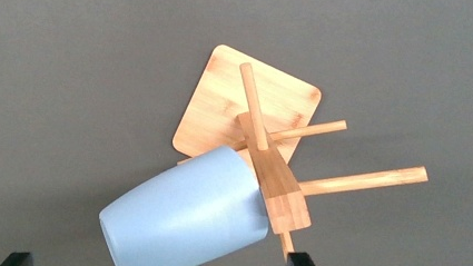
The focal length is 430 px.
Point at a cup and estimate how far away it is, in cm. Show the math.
Pixel: (200, 209)
Edge pixels: (108, 246), (257, 186)
Size in pixels = sqrt((257 - 108)**2 + (246 - 186)**2) = 161 px
True size ~ 10.9 cm
Distance = focal length * true size / size in pixels = 430 * 10.9 / 161 = 29.1 cm
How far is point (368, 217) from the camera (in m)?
0.62
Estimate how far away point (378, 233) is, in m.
0.62
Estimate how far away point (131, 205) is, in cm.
29.9
